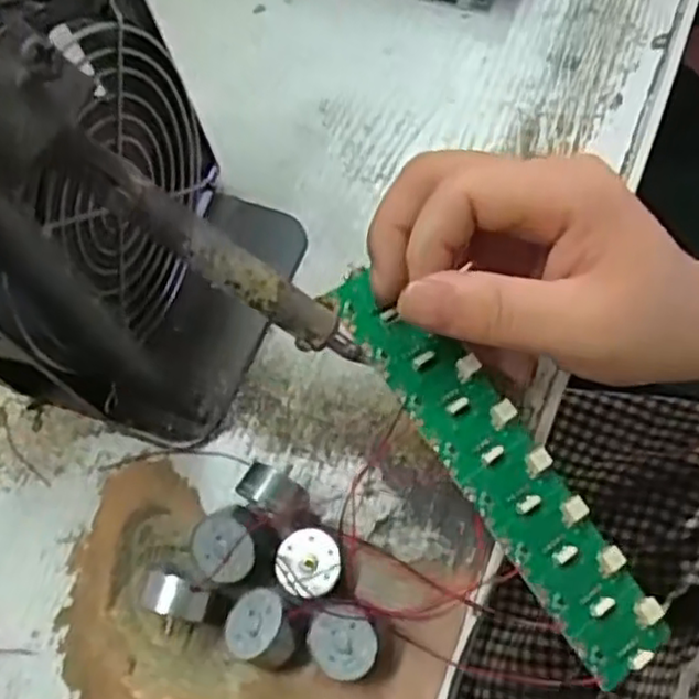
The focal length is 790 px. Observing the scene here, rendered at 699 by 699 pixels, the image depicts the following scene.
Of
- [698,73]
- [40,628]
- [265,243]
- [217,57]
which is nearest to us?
[40,628]

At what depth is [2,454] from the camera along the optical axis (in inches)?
12.37

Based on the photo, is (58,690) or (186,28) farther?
(186,28)

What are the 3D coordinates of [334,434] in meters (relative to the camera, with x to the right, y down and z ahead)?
(-0.005, 0.033, 0.299)

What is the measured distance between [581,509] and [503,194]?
103 mm

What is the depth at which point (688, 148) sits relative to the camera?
1104 millimetres

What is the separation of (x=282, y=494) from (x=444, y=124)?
0.601ft

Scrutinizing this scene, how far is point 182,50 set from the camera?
402 millimetres

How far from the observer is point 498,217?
0.24 m

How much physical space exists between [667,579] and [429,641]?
27.7 centimetres

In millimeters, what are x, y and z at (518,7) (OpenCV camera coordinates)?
(82, -164, 377)

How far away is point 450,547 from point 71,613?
0.14 m

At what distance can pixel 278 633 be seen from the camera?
10.12 inches

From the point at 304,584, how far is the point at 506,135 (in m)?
0.21

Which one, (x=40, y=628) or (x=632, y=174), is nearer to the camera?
(x=40, y=628)

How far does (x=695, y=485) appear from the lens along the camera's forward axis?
1.576 ft

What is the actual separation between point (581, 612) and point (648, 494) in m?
0.28

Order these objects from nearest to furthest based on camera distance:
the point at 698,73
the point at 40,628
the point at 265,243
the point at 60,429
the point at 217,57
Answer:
the point at 40,628
the point at 60,429
the point at 265,243
the point at 217,57
the point at 698,73

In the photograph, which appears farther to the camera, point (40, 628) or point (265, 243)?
point (265, 243)

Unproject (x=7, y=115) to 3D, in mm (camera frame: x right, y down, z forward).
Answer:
(-70, -48, 172)

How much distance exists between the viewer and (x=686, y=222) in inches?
49.16

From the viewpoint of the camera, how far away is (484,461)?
252 mm

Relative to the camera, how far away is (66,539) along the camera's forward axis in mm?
297
